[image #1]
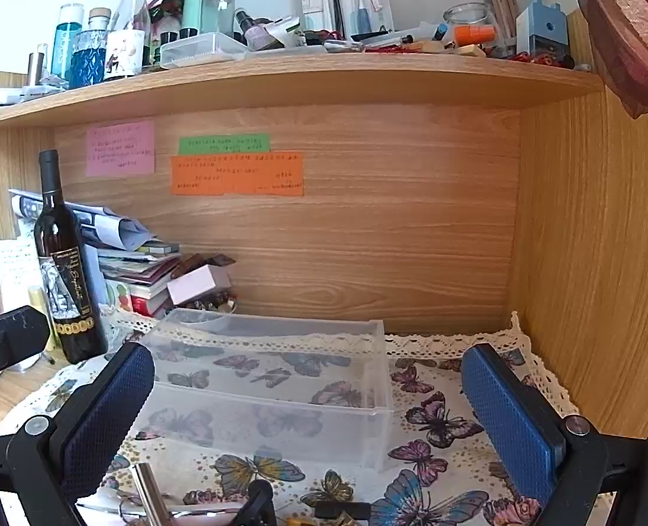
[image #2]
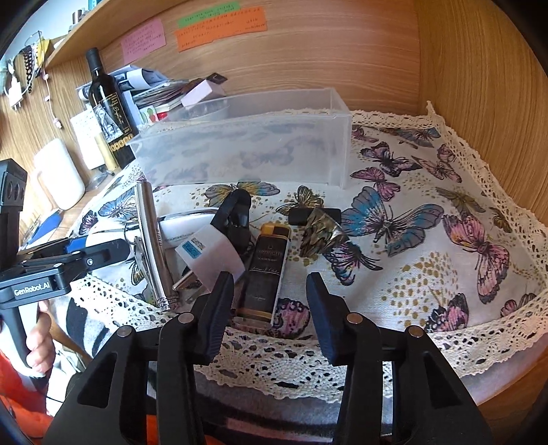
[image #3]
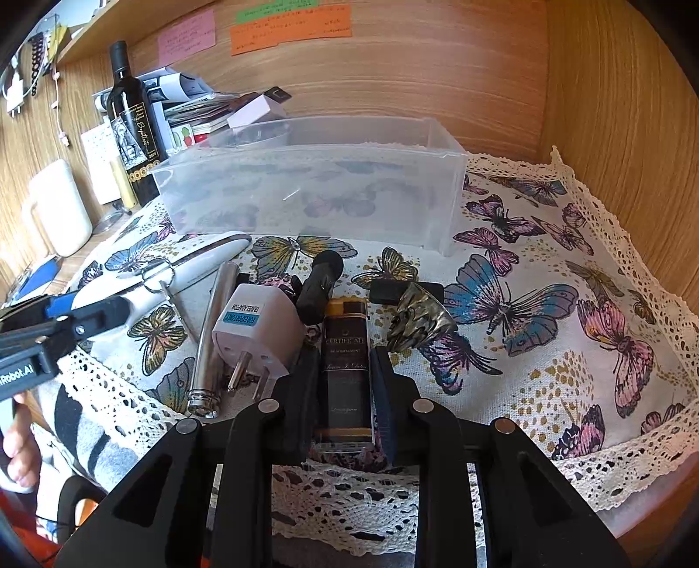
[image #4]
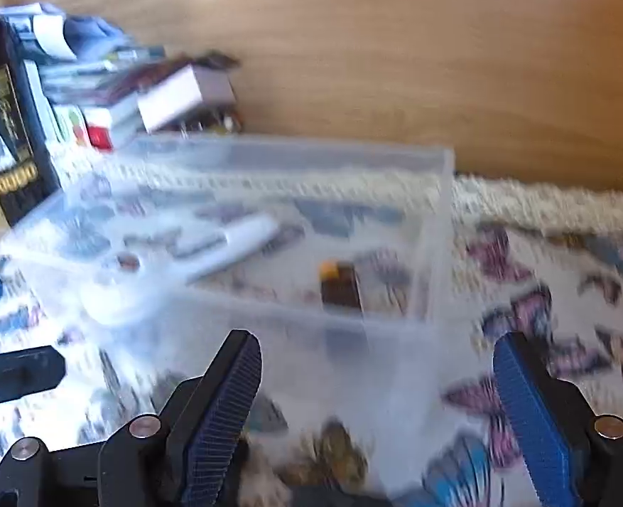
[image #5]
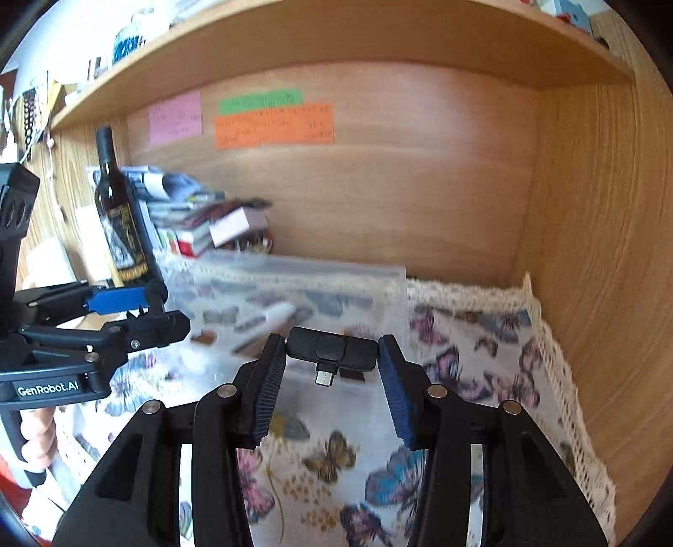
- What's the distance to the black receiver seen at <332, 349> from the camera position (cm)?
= 12.2
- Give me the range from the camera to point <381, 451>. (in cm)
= 17.7
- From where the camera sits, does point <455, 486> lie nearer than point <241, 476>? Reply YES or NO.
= YES.
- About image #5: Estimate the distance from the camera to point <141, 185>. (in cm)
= 30.5
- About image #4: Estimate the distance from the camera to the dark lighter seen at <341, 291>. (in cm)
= 26.6
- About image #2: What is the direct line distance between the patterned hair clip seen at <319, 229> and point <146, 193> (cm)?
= 13.5
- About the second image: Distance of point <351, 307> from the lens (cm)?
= 10.9
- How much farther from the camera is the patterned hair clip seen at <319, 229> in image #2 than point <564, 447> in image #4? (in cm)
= 7.2
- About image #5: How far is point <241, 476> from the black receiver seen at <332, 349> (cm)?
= 14.7
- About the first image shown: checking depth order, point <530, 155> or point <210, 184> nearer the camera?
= point <530, 155>
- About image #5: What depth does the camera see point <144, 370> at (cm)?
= 23.3
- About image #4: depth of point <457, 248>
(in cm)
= 30.6
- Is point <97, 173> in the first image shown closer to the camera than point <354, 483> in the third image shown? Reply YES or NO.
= NO.
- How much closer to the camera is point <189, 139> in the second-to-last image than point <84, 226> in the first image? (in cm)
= 9.9
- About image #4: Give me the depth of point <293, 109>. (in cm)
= 43.0
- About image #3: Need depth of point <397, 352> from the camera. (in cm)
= 12.7
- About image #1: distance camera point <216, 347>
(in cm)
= 48.0
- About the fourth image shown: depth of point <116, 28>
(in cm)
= 42.5
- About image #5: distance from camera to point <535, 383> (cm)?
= 20.8
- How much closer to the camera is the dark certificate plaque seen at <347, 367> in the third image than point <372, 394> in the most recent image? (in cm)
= 11.7
